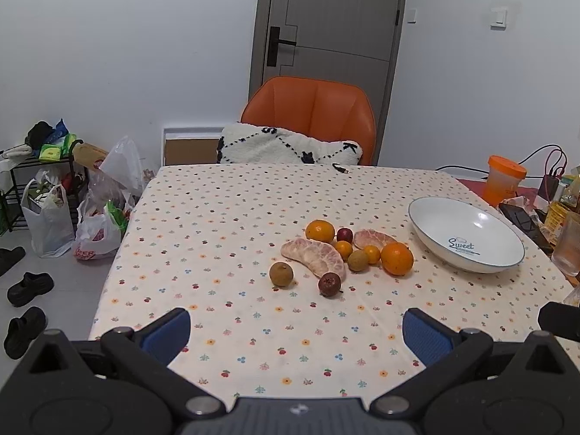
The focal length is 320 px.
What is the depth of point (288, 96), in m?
1.096
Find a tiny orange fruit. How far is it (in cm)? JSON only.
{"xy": [396, 256], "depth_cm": 38.6}
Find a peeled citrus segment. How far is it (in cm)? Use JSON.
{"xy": [321, 258], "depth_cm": 38.9}
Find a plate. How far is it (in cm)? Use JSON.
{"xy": [470, 239], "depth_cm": 49.3}
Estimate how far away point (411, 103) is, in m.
1.673
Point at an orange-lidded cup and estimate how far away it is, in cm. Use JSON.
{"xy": [507, 174], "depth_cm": 61.6}
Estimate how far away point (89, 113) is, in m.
1.495
